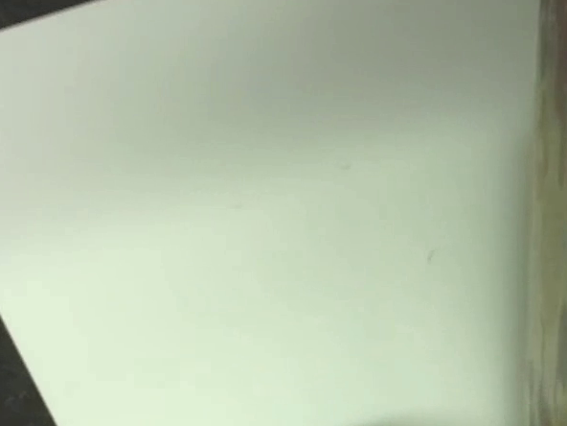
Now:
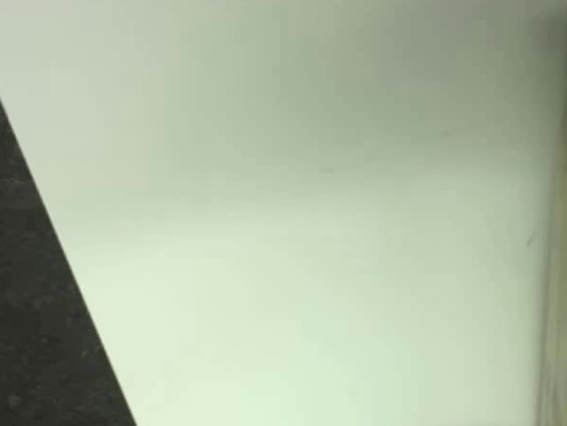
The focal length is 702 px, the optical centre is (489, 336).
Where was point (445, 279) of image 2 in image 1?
[357, 295]
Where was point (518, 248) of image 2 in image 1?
[421, 263]
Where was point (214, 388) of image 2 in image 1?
[146, 411]
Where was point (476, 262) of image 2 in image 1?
[384, 277]
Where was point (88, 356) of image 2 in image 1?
[13, 403]
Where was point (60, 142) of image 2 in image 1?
out of view
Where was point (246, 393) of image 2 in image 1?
[178, 414]
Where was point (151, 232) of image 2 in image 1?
[76, 270]
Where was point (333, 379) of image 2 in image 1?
[260, 394]
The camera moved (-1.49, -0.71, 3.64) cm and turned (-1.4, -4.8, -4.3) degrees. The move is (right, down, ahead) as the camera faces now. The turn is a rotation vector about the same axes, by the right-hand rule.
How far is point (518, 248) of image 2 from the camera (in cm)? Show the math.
In image 1: (421, 263)
Lens distortion: small
Corrected for the turn = (421, 263) rotated by (1.4, 4.8, 4.3) degrees = (486, 243)
Disparity in x = 486 - 518 = -32 px
Pixels from centre = 486 - 489 = -3 px
Depth = (focal length * move right - pixels from centre * move ahead) / disparity = (702 * (-1.49) - (-3) * 3.64) / (-32) = (-1045.98 - (-10.92)) / (-32) = -1035.06 / (-32) = 32.3 cm
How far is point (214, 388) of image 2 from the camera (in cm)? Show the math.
In image 1: (146, 411)
Lens distortion: small
Corrected for the turn = (146, 411) rotated by (1.4, 4.8, 4.3) degrees = (213, 369)
Disparity in y = 369 - 388 = -19 px
Pixels from centre = 369 - 336 = 33 px
Depth = (focal length * move down - pixels from centre * move ahead) / disparity = (702 * (-0.71) - 33 * 3.64) / (-19) = (-498.42 - 120.12) / (-19) = -618.54 / (-19) = 32.6 cm
